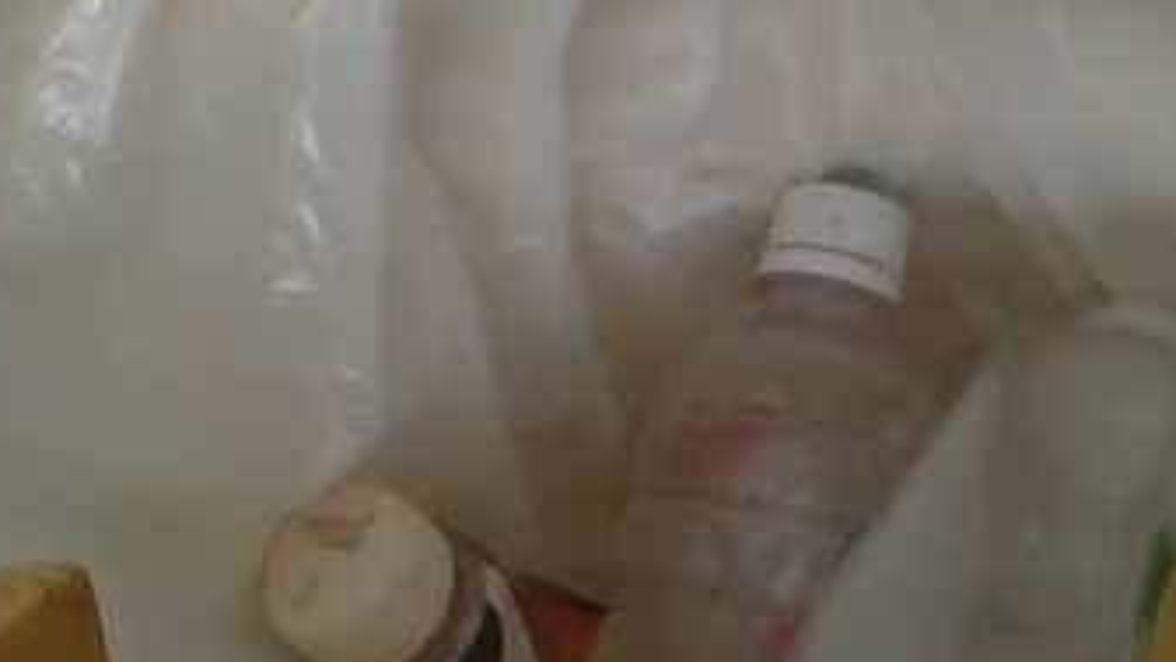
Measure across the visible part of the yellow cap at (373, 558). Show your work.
Physical span ≈ 3.2 cm
Edges: (299, 653), (414, 508)
Span in pixels = √((414 − 299)² + (653 − 508)²) = 185 px
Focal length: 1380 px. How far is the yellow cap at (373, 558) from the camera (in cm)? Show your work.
Distance from the camera = focal length × physical span ÷ span in pixels = 1380 × 3.2 ÷ 185 = 23.9 cm
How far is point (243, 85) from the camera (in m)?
0.193
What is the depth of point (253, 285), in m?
0.207
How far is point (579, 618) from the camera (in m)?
0.288
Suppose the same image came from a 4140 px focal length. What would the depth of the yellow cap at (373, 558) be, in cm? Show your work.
Distance from the camera = focal length × physical span ÷ span in pixels = 4140 × 3.2 ÷ 185 = 71.6 cm
